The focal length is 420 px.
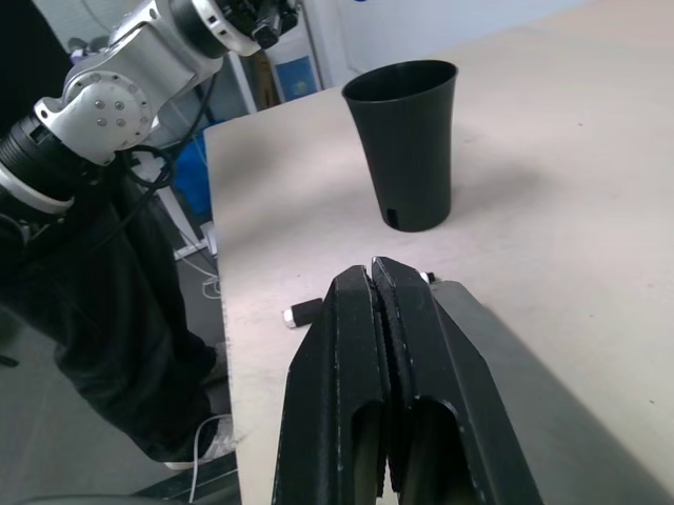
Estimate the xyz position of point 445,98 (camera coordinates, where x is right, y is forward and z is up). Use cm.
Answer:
(7.8, 28.3, 10.5)

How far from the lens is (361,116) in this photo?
0.944ft

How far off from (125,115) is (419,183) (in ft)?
0.705

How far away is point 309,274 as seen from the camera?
1.098ft

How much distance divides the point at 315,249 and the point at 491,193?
15.9 cm

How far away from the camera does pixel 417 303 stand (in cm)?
7.3

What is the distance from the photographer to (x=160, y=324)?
2.683ft

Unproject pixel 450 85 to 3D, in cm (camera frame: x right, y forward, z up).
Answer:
(8.0, 27.7, 11.2)

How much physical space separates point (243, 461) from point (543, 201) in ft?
0.944

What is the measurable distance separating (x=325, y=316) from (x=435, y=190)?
0.270 meters

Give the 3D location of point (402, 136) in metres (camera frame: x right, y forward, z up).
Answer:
(0.050, 0.289, 0.081)

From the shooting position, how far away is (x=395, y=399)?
6.3cm

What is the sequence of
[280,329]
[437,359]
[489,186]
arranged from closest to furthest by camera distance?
1. [437,359]
2. [280,329]
3. [489,186]

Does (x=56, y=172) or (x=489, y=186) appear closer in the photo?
(x=56, y=172)

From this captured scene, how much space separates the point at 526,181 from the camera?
1.173ft

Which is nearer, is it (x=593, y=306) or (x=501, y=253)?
(x=593, y=306)

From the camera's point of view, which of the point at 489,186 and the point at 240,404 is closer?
the point at 240,404

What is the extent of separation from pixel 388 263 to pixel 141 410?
2.912 ft

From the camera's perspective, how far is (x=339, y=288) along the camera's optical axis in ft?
0.260

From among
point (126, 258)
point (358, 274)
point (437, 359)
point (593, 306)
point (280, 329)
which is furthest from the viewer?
point (126, 258)

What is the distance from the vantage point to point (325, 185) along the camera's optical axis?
43.9cm

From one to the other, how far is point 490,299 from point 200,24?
25.8 cm

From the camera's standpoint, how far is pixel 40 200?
29.1 centimetres
